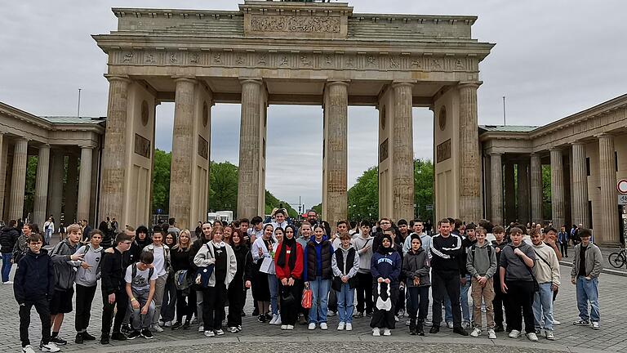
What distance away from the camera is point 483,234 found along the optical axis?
8.97 m

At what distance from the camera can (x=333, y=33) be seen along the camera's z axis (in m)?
34.7

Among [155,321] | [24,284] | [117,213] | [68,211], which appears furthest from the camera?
[68,211]

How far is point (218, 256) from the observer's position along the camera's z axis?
8.95 m

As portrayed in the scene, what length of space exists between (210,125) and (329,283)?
3379 centimetres

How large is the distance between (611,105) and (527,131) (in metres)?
10.8

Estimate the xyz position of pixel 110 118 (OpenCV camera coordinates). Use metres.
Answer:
(-14.13, -4.01, 33.31)

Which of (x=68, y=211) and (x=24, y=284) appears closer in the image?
(x=24, y=284)

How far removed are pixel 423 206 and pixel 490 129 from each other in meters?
32.0

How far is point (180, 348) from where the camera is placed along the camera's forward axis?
7.91m

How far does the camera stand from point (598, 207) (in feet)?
112

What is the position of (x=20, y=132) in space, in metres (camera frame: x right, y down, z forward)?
(-21.47, -3.20, 35.00)

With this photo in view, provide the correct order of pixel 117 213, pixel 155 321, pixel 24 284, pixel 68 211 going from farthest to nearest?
pixel 68 211
pixel 117 213
pixel 155 321
pixel 24 284

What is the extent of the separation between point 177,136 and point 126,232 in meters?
26.0

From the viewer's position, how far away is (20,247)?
14367mm

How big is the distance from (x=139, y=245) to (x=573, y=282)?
8927 mm

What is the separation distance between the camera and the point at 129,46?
33.5 meters

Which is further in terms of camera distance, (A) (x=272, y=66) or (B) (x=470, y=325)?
(A) (x=272, y=66)

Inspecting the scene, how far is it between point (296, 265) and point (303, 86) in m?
29.9

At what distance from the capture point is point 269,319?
10.4 m

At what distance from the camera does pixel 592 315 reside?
31.5 feet

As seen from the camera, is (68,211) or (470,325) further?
(68,211)

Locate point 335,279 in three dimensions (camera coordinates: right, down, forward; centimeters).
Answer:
(43, 204, 945)
